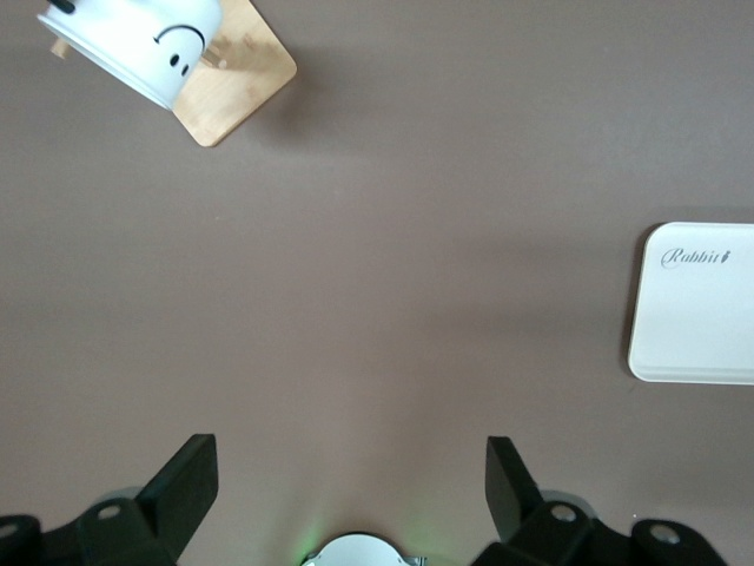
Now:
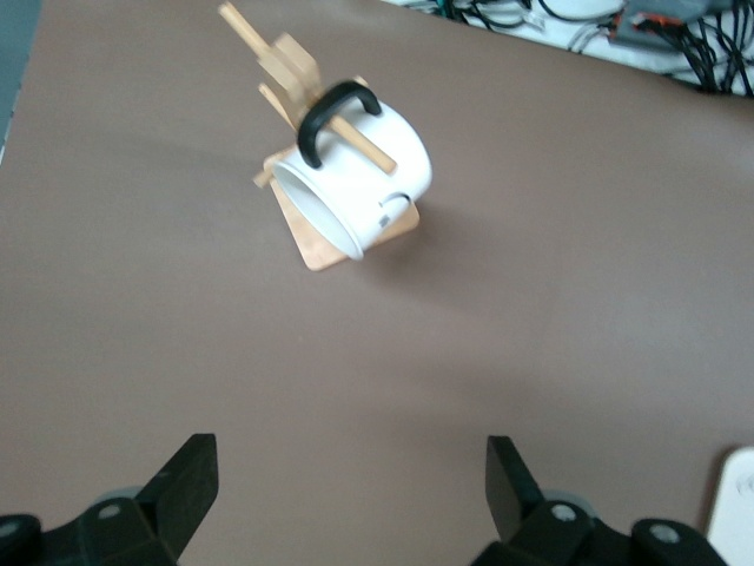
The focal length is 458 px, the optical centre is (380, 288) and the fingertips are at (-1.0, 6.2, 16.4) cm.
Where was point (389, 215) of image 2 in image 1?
[180, 53]
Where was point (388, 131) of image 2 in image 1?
out of view
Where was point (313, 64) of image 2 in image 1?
out of view
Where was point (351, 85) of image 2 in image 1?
out of view
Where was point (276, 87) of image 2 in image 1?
out of view
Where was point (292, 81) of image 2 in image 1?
out of view
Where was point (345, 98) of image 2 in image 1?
out of view
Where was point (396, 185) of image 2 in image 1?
[169, 15]
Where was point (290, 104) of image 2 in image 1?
out of view
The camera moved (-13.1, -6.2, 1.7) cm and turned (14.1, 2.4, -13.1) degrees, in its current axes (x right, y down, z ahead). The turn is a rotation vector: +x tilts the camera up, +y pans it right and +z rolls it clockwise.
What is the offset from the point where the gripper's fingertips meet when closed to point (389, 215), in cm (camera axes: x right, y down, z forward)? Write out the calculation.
In image 1: (180, 53)
Lens distortion: small
With the camera's turn undone = (180, 53) rotated by (-14.1, -2.4, 13.1) degrees = (220, 142)
Shift in x = 220 - 389 = -169 px
Pixels from centre = 220 - 380 = -160 px
Depth = (focal length × move right - pixels from centre × move ahead) / shift = (458 × (-13.1) - (-160) × 1.7) / (-169) = (-5999.8 - (-272)) / (-169) = -5727.8 / (-169) = 33.9 cm
Right of the camera = (x - centre x) × depth / focal length = (389 - 380) × 33.9 / 458 = 0.7 cm
Down from the camera = (y - centre y) × depth / focal length = (215 - 288) × 33.9 / 458 = -5.4 cm
From the fingertips = (right, down, depth) - fingertips = (0.7, -5.4, 33.9) - (-1.0, 6.2, 16.4) = (1.7, -11.6, 17.5) cm
Would closing now pinch that exact spot? no
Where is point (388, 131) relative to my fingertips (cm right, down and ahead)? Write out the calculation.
In image 1: out of view, so can't triangulate
Depth ≈ 31.5 cm
Right of the camera = (x - centre x) × depth / focal length = (388 - 380) × 31.5 / 458 = 0.6 cm
Down from the camera = (y - centre y) × depth / focal length = (131 - 288) × 31.5 / 458 = -10.8 cm
From the fingertips = (right, down, depth) - fingertips = (0.6, -10.8, 31.5) - (-1.0, 6.2, 16.4) = (1.6, -17.0, 15.1) cm
Would closing now pinch that exact spot? no
